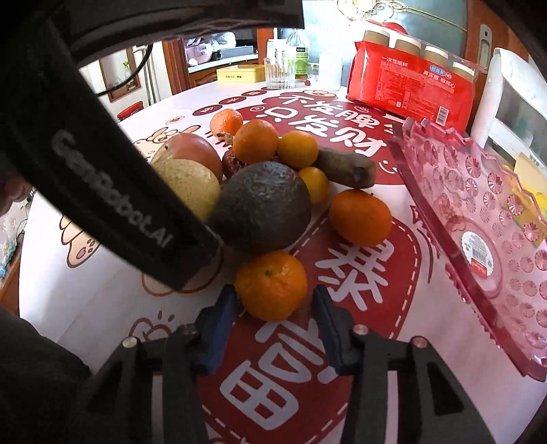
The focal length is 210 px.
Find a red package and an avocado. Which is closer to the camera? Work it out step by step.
Red package: at (403, 84), depth: about 27.4 cm
Avocado: at (263, 210), depth: about 9.6 cm
Compare the depths: 9.6 < 27.4
Closer: avocado
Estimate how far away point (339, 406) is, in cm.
8.4
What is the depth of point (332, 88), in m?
0.43
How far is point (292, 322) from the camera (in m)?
0.12
